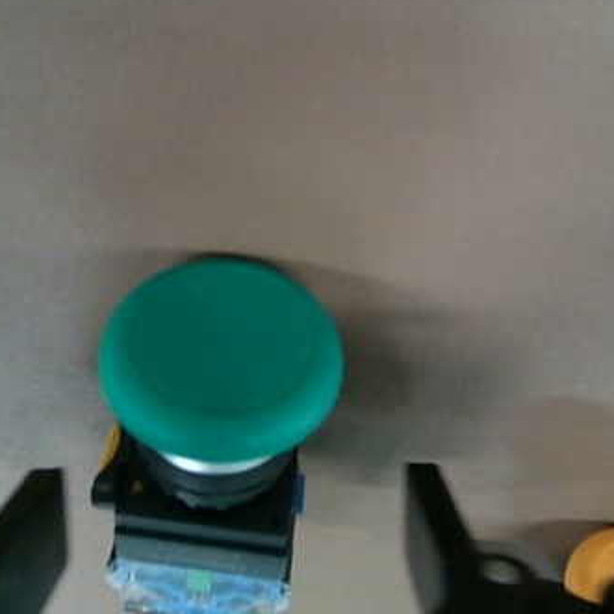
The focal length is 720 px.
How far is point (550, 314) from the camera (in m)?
0.130
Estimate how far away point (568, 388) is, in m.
0.141
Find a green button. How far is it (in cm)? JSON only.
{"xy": [221, 353], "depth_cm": 11.3}
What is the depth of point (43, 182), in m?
0.120
